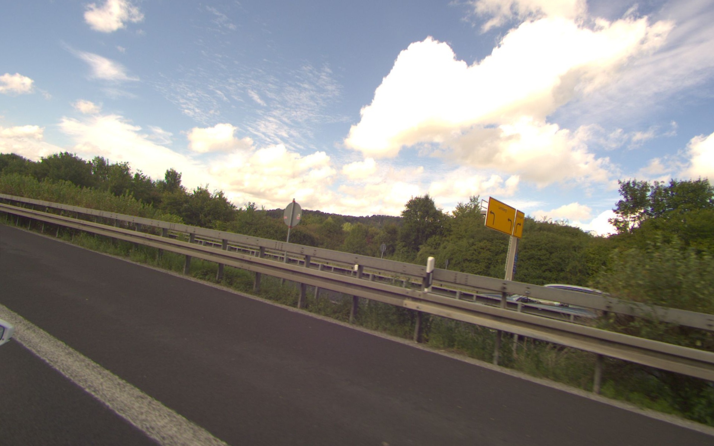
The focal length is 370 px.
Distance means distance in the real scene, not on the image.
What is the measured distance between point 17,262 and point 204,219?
1328 inches

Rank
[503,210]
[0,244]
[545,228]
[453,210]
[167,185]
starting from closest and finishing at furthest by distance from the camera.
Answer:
[0,244] < [503,210] < [545,228] < [453,210] < [167,185]

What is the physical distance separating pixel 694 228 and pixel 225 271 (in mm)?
40412

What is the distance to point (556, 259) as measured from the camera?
37.1m

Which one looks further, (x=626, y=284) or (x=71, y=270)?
(x=71, y=270)

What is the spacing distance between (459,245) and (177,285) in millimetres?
42379

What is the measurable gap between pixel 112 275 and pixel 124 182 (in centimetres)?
7451

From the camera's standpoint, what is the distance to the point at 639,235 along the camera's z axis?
1412 inches

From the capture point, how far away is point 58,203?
14.5 metres

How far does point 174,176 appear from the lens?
75.2 m

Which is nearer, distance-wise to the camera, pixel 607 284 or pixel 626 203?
pixel 607 284

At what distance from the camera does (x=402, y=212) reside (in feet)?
187

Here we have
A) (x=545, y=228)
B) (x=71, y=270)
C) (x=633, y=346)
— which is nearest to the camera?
(x=633, y=346)

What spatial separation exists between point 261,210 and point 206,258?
110 ft

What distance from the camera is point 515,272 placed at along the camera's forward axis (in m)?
36.3

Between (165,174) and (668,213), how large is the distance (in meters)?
81.2

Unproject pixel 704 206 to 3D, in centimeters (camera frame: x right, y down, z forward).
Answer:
(3400, -247, 3601)

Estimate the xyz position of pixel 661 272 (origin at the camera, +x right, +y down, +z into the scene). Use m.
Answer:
(3.92, 0.49, 4.76)

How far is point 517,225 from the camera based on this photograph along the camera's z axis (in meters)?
35.2

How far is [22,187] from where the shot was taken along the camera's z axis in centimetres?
1554

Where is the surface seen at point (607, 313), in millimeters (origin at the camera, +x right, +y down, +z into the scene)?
(3424, 1063, 5046)

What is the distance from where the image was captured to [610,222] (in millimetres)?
41370

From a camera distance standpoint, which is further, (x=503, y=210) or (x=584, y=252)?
(x=584, y=252)
